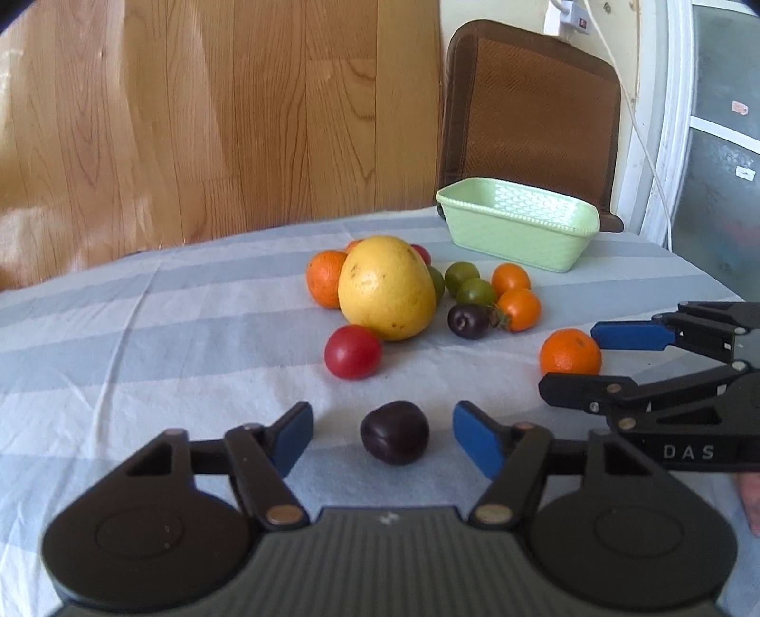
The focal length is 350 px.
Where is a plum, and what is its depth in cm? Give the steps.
Position in the image: (394, 438)
Edges: (363, 445), (428, 423)
Span in the image = √((428 - 363)² + (445 - 423)²) = 69 px
True span ≈ 2.9 cm
Depth = focal length · true span / span in the image = 350 · 2.9 / 69 = 14.7 cm
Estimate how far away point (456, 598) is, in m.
0.039
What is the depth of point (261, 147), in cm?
38.1
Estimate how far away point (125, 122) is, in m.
0.295
